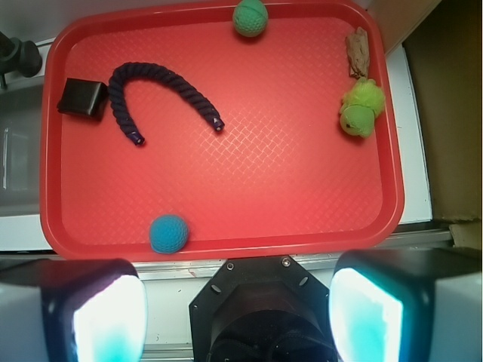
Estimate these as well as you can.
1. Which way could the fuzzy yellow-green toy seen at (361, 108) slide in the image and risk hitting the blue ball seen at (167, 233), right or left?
left
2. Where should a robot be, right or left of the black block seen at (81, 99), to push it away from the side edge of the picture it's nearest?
left
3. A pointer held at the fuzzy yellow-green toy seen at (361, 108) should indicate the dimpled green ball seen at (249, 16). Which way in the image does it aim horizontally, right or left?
left
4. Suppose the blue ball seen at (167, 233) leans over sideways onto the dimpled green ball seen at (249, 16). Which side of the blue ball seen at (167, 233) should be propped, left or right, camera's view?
right
